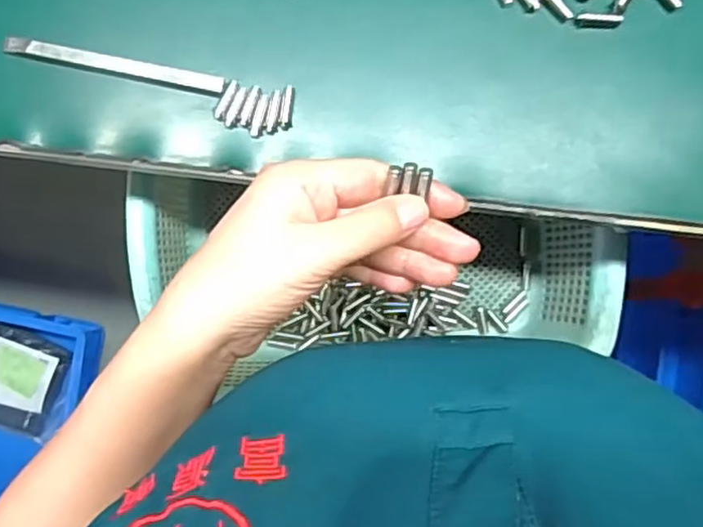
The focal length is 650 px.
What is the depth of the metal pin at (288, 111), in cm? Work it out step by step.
Endpoints: (290, 86), (285, 131)
Real span ~ 2.4 cm
Span in the image = sqrt((290 - 285)**2 + (131 - 86)**2) = 45 px
Distance = focal length * real span / span in the image = 650 * 2.4 / 45 = 34.7 cm
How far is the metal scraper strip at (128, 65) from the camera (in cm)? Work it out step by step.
Endpoints: (4, 44), (224, 88)
Real span ~ 11.8 cm
Span in the image = sqrt((224 - 4)**2 + (88 - 44)**2) = 224 px
Distance = focal length * real span / span in the image = 650 * 11.8 / 224 = 34.2 cm
